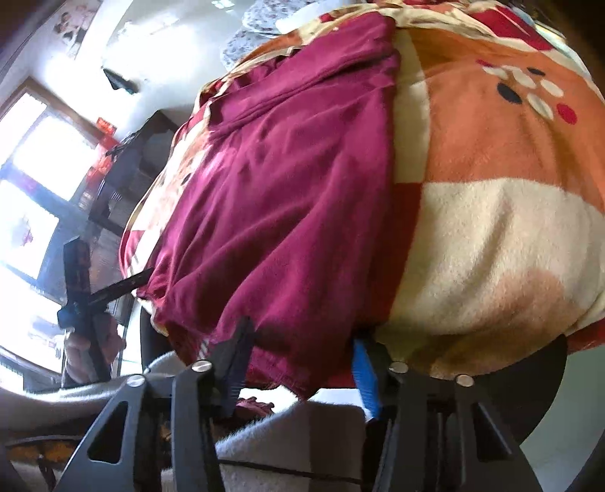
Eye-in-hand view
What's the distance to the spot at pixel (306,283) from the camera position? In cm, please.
11.9 centimetres.
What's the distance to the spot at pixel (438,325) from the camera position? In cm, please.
9.7 centimetres.
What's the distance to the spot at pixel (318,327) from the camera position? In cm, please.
11.2 centimetres.
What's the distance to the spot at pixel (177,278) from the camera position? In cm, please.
20.7 centimetres.
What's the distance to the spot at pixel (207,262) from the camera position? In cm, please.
17.1 centimetres.
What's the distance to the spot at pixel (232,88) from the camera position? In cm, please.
40.1 centimetres.
